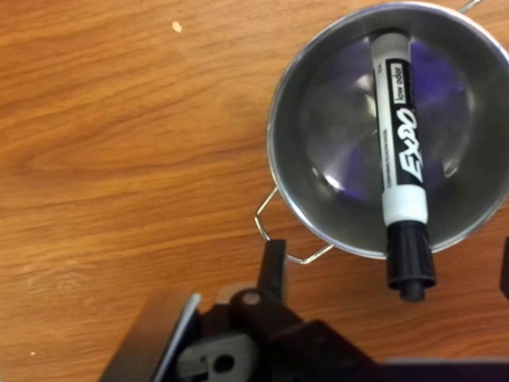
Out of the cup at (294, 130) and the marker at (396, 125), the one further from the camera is the cup.
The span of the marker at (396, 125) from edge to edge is 0.015 m.
